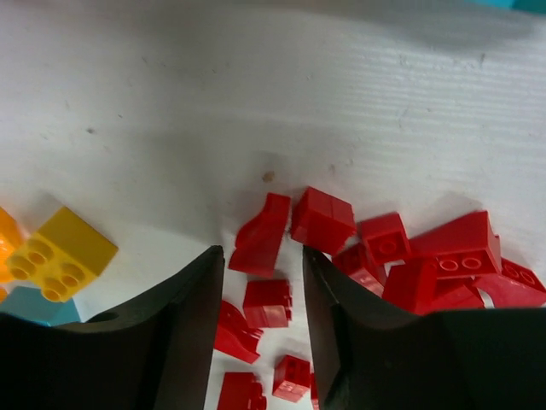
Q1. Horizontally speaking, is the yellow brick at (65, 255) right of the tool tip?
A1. no

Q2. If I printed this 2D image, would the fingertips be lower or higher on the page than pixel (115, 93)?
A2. lower

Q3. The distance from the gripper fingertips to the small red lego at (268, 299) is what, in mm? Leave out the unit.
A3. 23

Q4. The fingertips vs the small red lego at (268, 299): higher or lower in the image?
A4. higher

